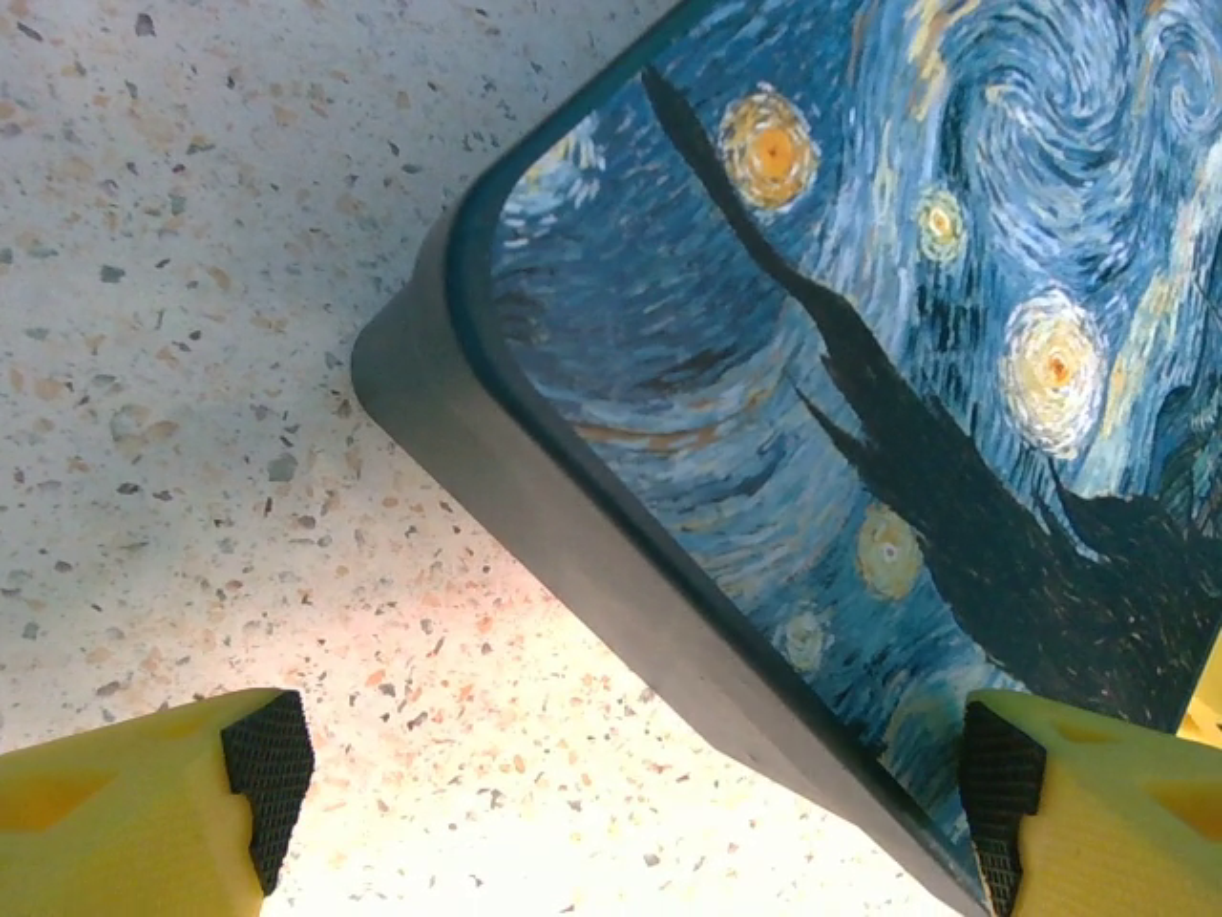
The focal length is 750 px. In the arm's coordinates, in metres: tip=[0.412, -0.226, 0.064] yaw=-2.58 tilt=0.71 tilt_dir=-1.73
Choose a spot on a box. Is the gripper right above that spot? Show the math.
Box: at (917, 344)
Going straight down, the gripper lands at: (482, 648)
Error right in the picture ≈ 0.029 m
Error up in the picture ≈ 0.048 m
Picture right, in the arm's axes = (cos(yaw), sin(yaw)) = (cos(-2.58), sin(-2.58)) = (-0.846, -0.533)
Picture up, in the arm's axes = (-sin(yaw), cos(yaw)) = (0.533, -0.846)
Move = error right · picture right + error up · picture up = 0.029 · (-0.846, -0.533) + 0.048 · (0.533, -0.846) = (0.001, -0.056) m
Goal = tip + move = (0.412, -0.226) + (0.001, -0.056) = (0.413, -0.282) m
Distance to move = √(0.001² + (-0.056)²) = 0.056 m
Lined up (within 0.02 m)? 0.056 ≥ 0.02, so no
